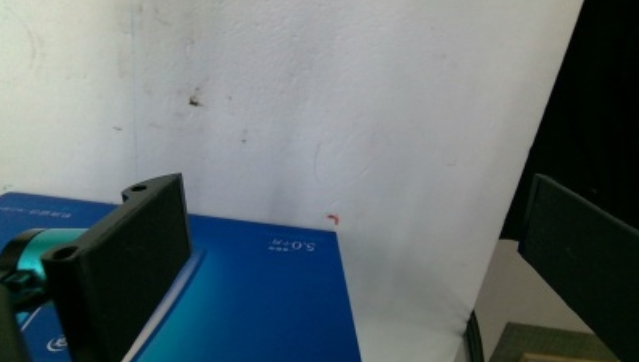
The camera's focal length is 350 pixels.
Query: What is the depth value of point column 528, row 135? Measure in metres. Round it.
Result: approx. 0.27 meters
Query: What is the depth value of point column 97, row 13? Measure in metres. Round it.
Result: approx. 0.22 meters
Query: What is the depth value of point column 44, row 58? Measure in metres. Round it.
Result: approx. 0.23 meters
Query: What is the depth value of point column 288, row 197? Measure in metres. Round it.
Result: approx. 0.27 meters
